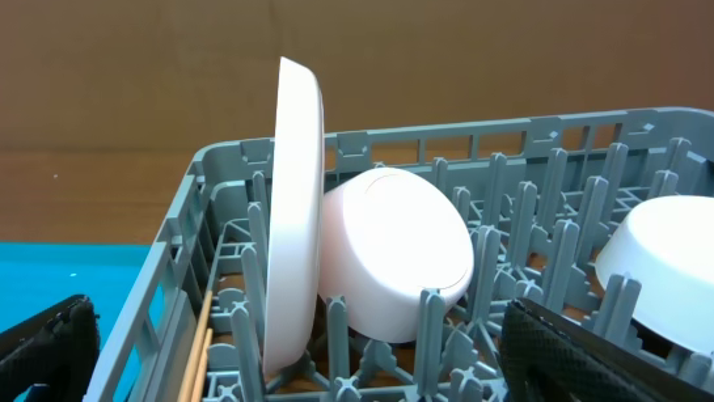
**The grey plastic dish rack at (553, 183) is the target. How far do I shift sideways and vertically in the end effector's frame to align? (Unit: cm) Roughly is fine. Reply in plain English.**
Go 23 cm to the right and 11 cm down.

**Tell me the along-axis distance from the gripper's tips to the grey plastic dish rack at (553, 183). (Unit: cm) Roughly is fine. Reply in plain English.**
Approx. 28 cm.

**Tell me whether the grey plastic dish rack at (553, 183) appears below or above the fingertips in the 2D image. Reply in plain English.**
The grey plastic dish rack at (553, 183) appears above the fingertips in the 2D image.

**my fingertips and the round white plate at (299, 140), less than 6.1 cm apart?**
No.

